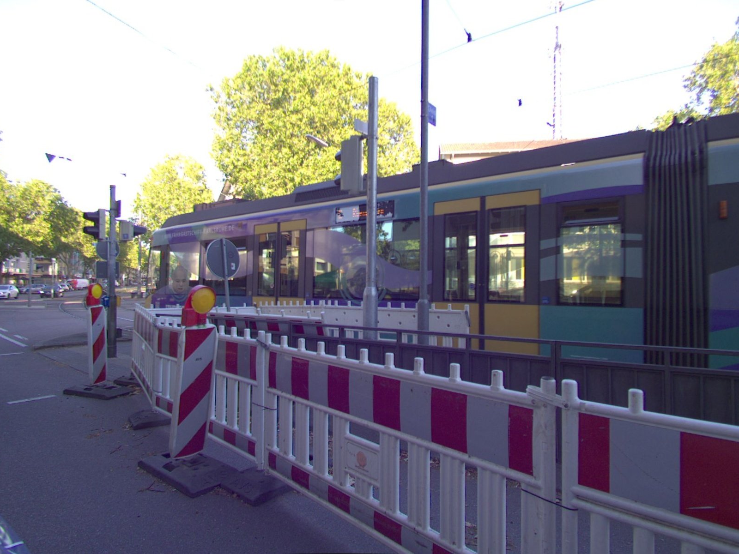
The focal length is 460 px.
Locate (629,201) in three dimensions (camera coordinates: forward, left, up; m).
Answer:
(5.49, -2.98, 0.84)

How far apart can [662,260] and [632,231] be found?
16.9 inches

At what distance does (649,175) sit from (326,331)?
4027mm

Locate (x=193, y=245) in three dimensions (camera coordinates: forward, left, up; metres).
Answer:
(10.76, 4.21, 0.72)

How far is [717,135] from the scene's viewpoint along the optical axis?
5.14 m

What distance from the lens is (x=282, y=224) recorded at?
8920mm

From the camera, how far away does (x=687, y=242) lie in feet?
16.7

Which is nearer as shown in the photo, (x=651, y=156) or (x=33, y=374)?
(x=651, y=156)

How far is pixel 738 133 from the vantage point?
16.5 feet

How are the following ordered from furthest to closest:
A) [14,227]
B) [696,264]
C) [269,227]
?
1. [14,227]
2. [269,227]
3. [696,264]

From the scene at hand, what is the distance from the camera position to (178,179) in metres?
60.0

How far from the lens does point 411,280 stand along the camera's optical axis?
7.10 meters

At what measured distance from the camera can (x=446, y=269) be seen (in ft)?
31.4

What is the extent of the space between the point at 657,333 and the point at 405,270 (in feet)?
10.8

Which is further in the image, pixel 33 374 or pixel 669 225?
pixel 33 374

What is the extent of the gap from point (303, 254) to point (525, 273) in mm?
4090

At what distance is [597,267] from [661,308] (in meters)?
0.76

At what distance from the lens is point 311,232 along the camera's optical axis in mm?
8408

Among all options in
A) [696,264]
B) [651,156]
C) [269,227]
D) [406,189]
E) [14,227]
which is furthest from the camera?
[14,227]

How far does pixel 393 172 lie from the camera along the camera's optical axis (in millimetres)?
8100

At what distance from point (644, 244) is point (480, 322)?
83.4 inches

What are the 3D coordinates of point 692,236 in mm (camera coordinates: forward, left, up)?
(5056, -3375, 413)

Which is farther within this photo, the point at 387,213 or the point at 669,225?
the point at 387,213
